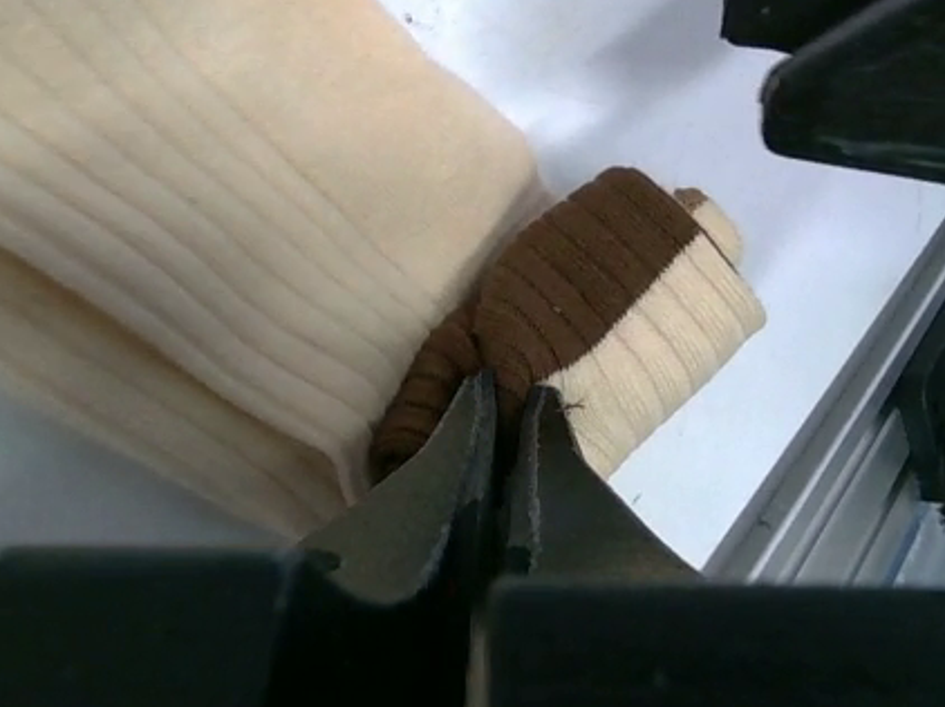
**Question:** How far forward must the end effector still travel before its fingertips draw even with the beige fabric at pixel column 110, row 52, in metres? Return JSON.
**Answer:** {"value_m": 0.015}

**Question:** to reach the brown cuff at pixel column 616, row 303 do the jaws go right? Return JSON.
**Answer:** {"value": true}

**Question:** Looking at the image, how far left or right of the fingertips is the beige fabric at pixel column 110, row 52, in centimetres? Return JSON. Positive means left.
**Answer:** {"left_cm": 5.2}

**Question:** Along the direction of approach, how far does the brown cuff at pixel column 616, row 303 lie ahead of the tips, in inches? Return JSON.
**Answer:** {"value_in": 0.5}

